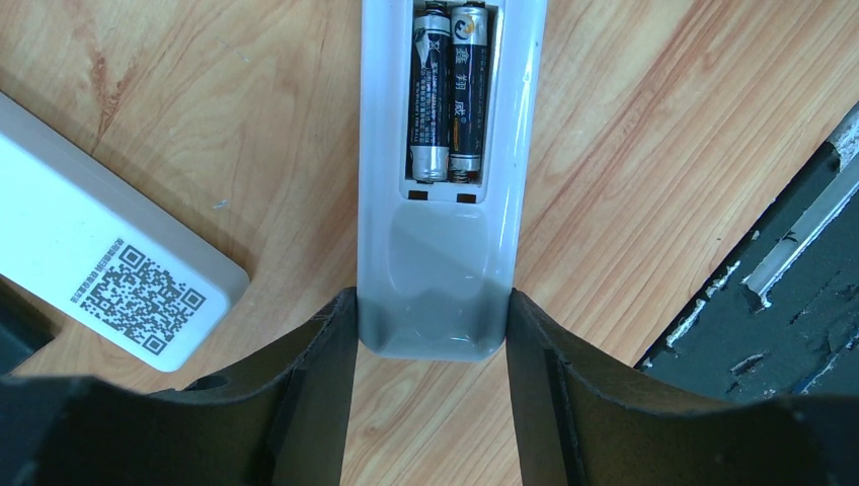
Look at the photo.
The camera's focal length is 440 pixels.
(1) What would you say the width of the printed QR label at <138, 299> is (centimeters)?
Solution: 2.8 cm or so.
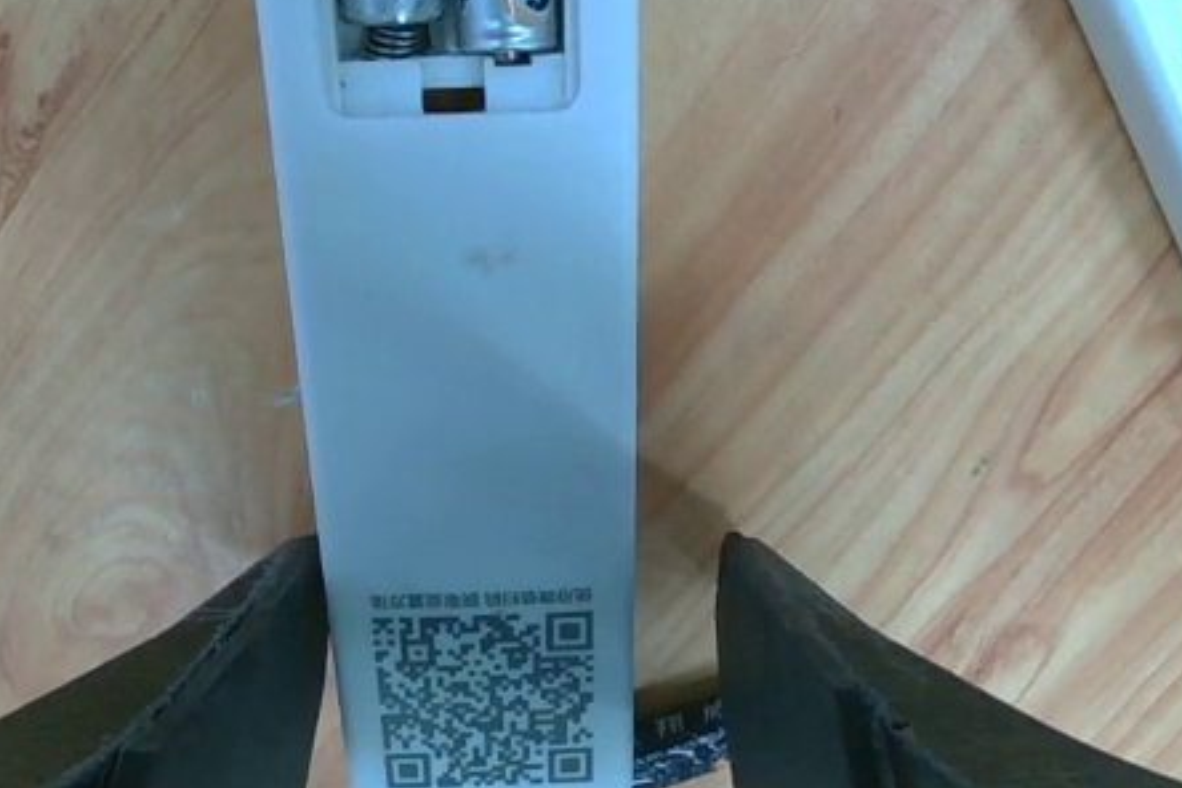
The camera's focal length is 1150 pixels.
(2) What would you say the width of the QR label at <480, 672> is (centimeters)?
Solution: 2.5 cm or so.
